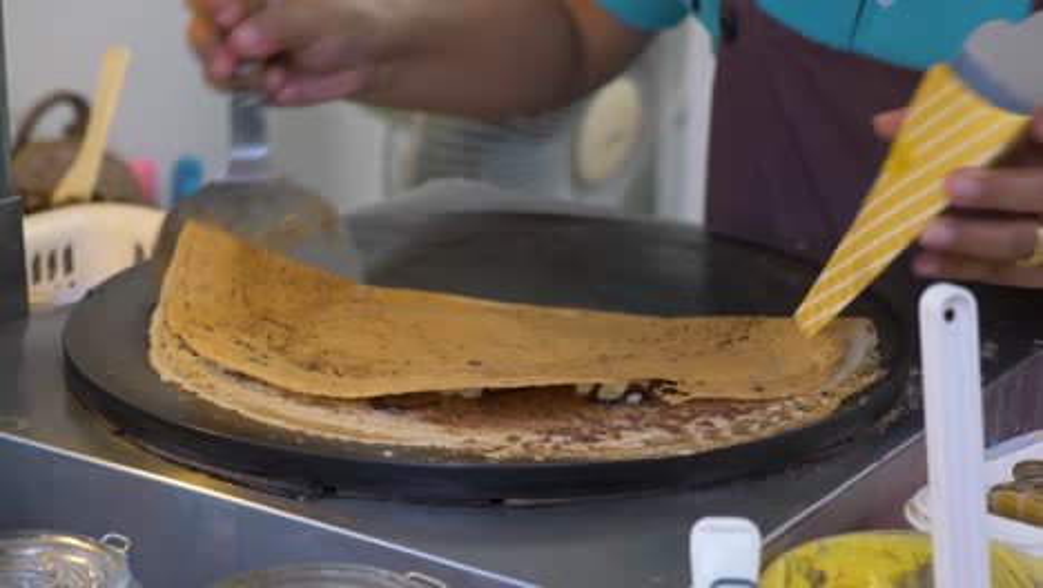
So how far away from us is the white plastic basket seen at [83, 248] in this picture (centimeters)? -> 137.2 centimeters.
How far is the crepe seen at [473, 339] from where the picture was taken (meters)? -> 1.086 meters.
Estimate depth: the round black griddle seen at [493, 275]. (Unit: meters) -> 1.208 meters.
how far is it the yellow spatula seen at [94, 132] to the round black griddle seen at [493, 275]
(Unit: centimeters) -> 36.6 centimeters.
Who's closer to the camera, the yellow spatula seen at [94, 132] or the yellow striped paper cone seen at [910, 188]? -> The yellow striped paper cone.
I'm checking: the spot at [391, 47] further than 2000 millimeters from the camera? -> No.
